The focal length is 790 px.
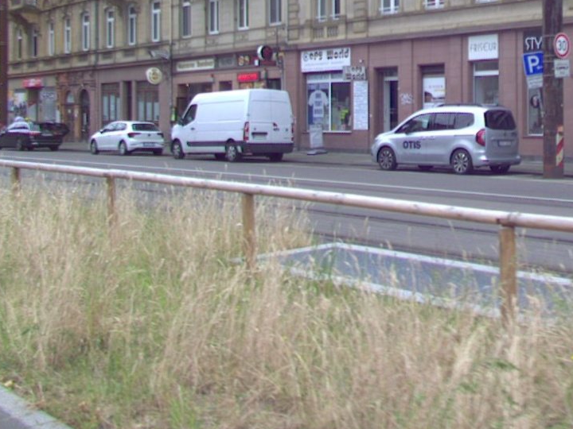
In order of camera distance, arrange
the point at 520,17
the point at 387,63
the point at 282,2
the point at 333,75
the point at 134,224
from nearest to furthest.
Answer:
the point at 134,224 → the point at 520,17 → the point at 387,63 → the point at 333,75 → the point at 282,2

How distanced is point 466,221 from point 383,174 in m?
9.87

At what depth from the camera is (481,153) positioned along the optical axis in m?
19.4

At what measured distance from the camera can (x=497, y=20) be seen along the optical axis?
78.7ft

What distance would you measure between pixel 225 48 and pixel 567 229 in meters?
28.8

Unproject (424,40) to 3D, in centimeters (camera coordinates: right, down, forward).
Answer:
(469, -576, 2659)

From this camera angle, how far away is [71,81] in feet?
161

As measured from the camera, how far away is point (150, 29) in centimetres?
4230

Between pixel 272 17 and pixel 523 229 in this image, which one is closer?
pixel 523 229

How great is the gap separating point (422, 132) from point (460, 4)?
22.1 ft

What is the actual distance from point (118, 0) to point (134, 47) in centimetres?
311

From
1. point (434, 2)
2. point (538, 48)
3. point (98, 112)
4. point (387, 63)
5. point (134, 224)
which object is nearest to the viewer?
point (134, 224)

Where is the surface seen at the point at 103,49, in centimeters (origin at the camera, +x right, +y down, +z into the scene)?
(-1003, -902, 4616)

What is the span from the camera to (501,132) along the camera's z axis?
64.9 feet

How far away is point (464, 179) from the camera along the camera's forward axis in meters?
18.5

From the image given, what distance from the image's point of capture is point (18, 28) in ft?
184

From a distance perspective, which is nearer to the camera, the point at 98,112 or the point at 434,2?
the point at 434,2

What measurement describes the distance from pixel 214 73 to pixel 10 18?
2271 centimetres

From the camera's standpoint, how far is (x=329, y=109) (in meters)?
31.3

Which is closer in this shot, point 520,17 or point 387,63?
point 520,17

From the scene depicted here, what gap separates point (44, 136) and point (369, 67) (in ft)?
63.5

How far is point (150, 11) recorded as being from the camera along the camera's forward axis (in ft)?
139

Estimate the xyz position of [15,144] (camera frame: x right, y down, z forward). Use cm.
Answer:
(-1303, -353, 4208)
